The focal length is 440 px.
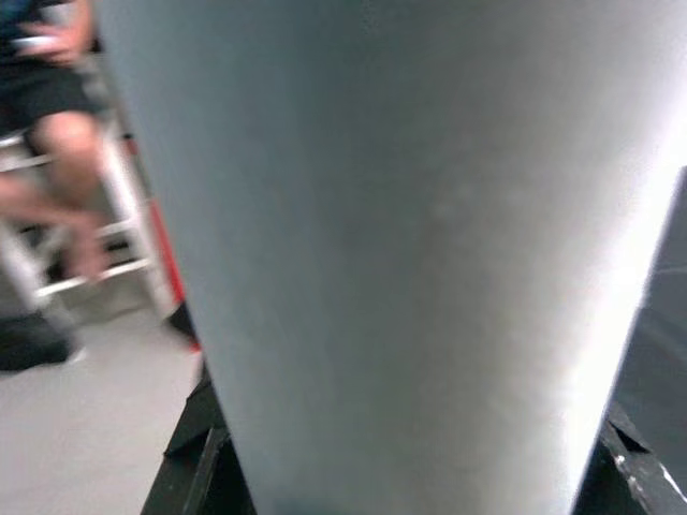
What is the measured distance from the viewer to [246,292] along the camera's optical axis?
0.050m

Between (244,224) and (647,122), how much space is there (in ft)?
0.136

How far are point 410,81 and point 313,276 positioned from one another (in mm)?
21

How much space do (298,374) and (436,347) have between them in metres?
0.017

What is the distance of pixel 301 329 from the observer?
0.049 meters

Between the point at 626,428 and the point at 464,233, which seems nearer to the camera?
the point at 464,233

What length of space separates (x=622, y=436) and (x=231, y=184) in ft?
0.224

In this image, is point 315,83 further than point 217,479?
No

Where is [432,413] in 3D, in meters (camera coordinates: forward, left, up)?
(0.051, -0.011, -0.019)

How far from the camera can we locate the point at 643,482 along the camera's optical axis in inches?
2.36

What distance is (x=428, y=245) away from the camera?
0.141ft

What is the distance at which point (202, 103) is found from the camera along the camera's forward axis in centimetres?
4.4

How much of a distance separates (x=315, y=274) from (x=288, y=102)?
0.68 inches

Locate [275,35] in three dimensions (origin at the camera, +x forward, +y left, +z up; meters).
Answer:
(0.037, 0.006, 0.019)

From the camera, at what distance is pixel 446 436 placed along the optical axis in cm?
5.3

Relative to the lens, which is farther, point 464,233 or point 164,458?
point 164,458

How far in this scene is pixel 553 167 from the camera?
0.041 meters

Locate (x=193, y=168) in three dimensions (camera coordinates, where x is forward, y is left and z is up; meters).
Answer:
(0.046, 0.016, 0.009)

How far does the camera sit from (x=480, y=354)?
1.89 inches

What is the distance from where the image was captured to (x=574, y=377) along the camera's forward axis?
54 mm

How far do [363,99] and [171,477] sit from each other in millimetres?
59
